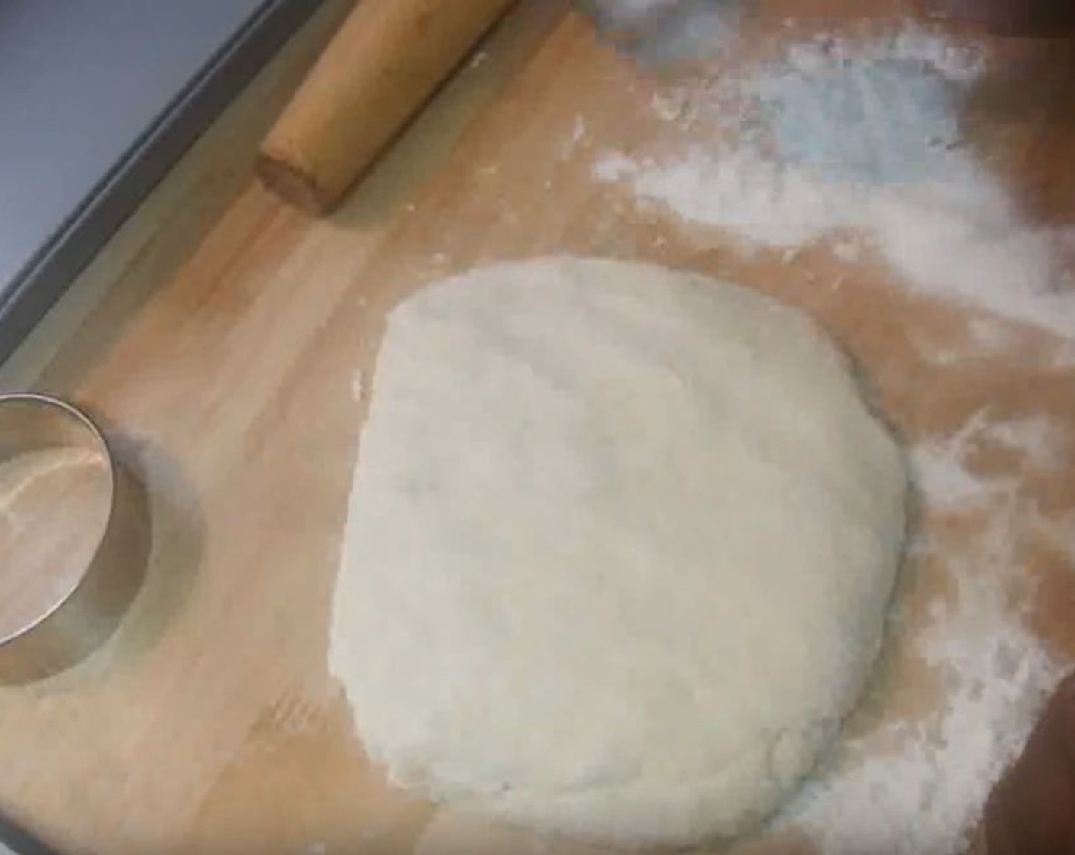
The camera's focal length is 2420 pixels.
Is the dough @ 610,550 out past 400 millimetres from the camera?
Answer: Yes
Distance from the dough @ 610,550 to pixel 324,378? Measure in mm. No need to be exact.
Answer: Approx. 124 millimetres
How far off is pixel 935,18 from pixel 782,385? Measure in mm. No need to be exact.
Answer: Approx. 174 millimetres
